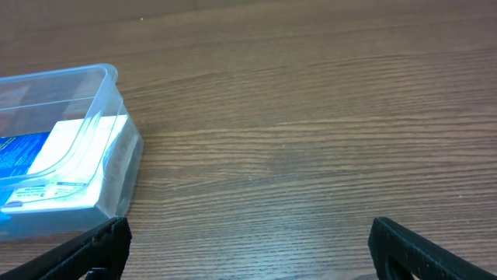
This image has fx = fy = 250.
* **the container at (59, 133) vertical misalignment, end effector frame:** 3.3 centimetres down
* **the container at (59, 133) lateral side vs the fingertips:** left
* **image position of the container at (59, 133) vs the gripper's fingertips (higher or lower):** higher
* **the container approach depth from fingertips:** 17.0 centimetres
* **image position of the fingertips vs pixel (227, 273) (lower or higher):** higher
